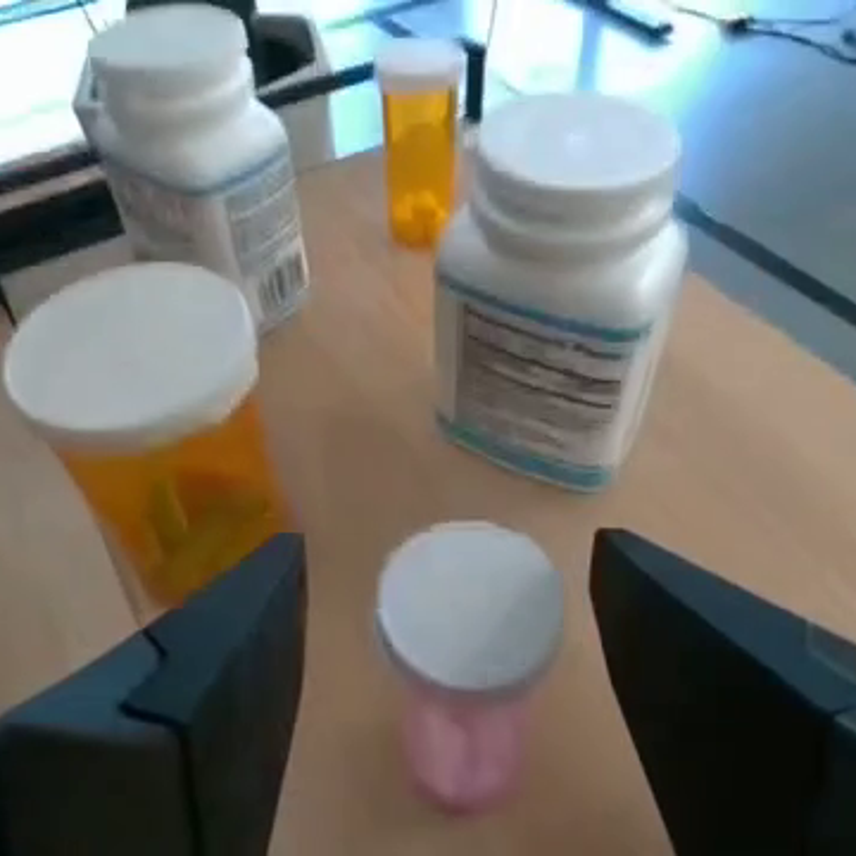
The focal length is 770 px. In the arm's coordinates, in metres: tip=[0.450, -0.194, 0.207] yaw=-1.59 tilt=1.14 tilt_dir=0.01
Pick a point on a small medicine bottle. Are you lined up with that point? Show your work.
Small medicine bottle: at (462, 655)
Where the gripper would land if lowered vertically: (463, 565)
Gap right in the picture ≈ -0.001 m
Gap up in the picture ≈ -0.013 m
Picture right, in the arm's axes = (cos(yaw), sin(yaw)) = (cos(-1.59), sin(-1.59)) = (-0.019, -1.000)
Picture up, in the arm's axes = (-sin(yaw), cos(yaw)) = (1.000, -0.019)
Move = gap right × picture right + gap up × picture up = -0.001 × (-0.019, -1.000) + (-0.013) × (1.000, -0.019) = (-0.013, 0.001) m
Goal = tip + move = (0.450, -0.194) + (-0.013, 0.001) = (0.437, -0.193) m
Distance to move = √((-0.013)² + 0.001²) = 0.013 m
Lined up (within 0.02 m)? 0.013 < 0.02, so yes
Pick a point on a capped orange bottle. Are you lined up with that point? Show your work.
Capped orange bottle: at (158, 441)
Where the gripper would land if lowered vertically: (463, 565)
Gap right in the picture ≈ -0.049 m
Gap up in the picture ≈ 0.026 m
Picture right, in the arm's axes = (cos(yaw), sin(yaw)) = (cos(-1.59), sin(-1.59)) = (-0.019, -1.000)
Picture up, in the arm's axes = (-sin(yaw), cos(yaw)) = (1.000, -0.019)
Move = gap right × picture right + gap up × picture up = -0.049 × (-0.019, -1.000) + 0.026 × (1.000, -0.019) = (0.027, 0.049) m
Goal = tip + move = (0.450, -0.194) + (0.027, 0.049) = (0.477, -0.145) m
Distance to move = √(0.027² + 0.049²) = 0.056 m
Lined up (within 0.02 m)? 0.056 ≥ 0.02, so no
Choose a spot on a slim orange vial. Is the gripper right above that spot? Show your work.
Slim orange vial: at (422, 143)
Where the gripper would land if lowered vertically: (463, 565)
Gap right in the picture ≈ -0.001 m
Gap up in the picture ≈ 0.168 m
Picture right, in the arm's axes = (cos(yaw), sin(yaw)) = (cos(-1.59), sin(-1.59)) = (-0.019, -1.000)
Picture up, in the arm's axes = (-sin(yaw), cos(yaw)) = (1.000, -0.019)
Move = gap right × picture right + gap up × picture up = -0.001 × (-0.019, -1.000) + 0.168 × (1.000, -0.019) = (0.168, -0.002) m
Goal = tip + move = (0.450, -0.194) + (0.168, -0.002) = (0.618, -0.196) m
Distance to move = √(0.168² + (-0.002)²) = 0.168 m
Lined up (within 0.02 m)? 0.168 ≥ 0.02, so no
